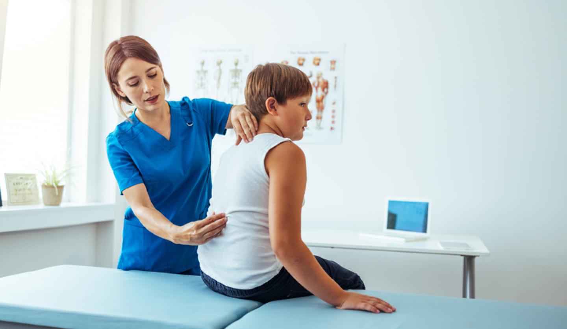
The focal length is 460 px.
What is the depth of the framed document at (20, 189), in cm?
276.4
